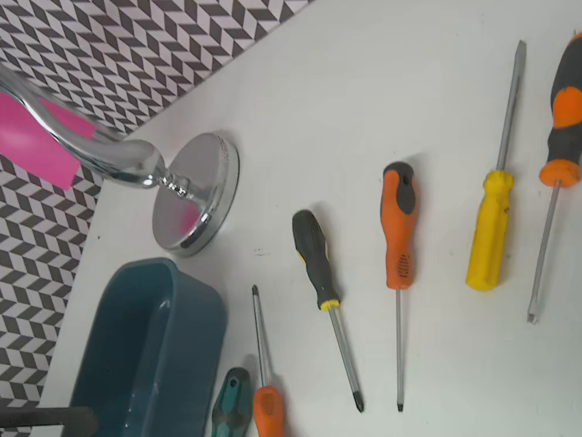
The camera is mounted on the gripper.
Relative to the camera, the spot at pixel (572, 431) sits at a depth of 0.169 metres.
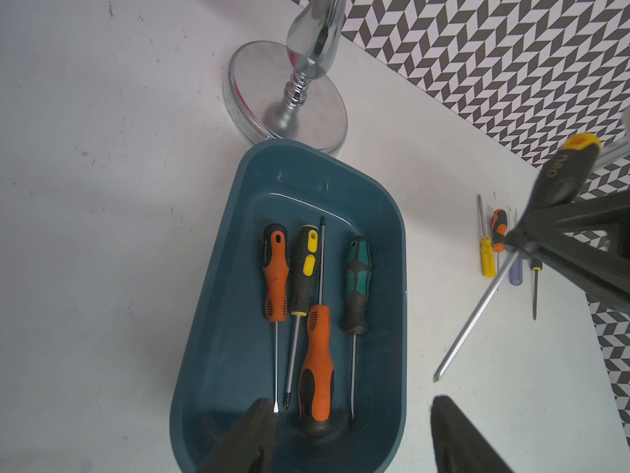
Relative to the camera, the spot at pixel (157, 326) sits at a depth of 0.214 metres.
